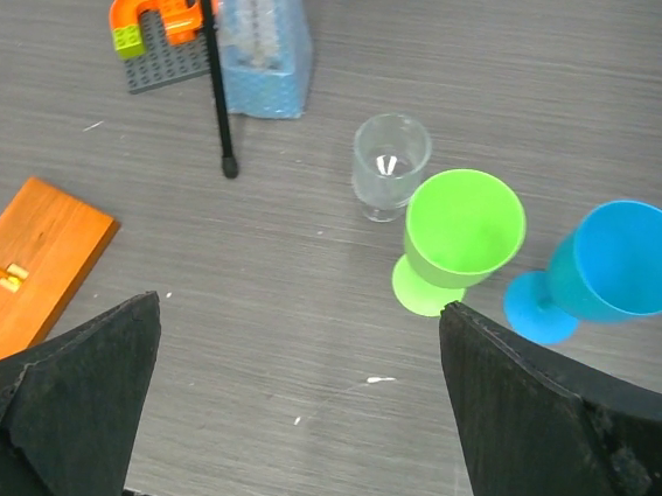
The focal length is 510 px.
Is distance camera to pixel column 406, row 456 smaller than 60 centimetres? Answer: yes
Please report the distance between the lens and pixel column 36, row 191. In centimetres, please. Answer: 54.7
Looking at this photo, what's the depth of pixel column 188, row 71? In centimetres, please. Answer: 61.6
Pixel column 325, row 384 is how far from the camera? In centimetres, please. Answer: 49.7
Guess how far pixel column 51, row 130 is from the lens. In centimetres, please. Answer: 59.9
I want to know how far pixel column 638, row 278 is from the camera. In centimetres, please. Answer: 38.7
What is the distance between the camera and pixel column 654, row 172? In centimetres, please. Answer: 57.1
